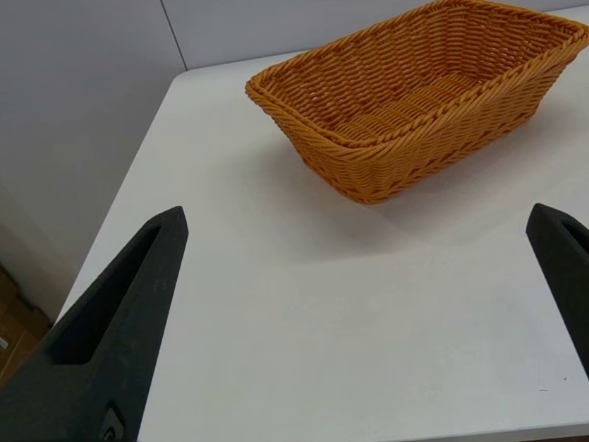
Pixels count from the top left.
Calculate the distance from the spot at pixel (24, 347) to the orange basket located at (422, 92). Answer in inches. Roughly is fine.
45 inches.
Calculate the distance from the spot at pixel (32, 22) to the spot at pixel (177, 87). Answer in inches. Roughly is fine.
9 inches.
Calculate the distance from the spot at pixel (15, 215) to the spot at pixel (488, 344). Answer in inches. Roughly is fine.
39 inches.
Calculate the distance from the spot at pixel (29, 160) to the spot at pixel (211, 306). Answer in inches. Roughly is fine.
26 inches.
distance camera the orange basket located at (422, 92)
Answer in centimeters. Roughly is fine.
52 centimeters.
